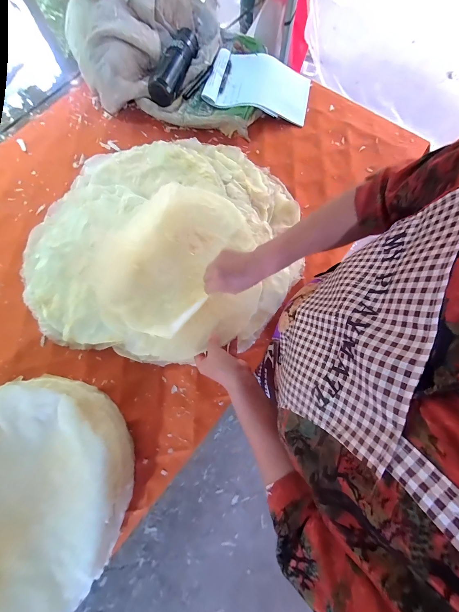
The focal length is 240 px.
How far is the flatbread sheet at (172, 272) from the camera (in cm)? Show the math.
Edge pixels: (177, 183), (177, 363)
Actual size ≈ 40.8 cm
Apparent size = 363 - 183 = 180 px
Distance from the camera = focal length × actual size / apparent size = 240 × 40.8 / 180 = 54.4 cm
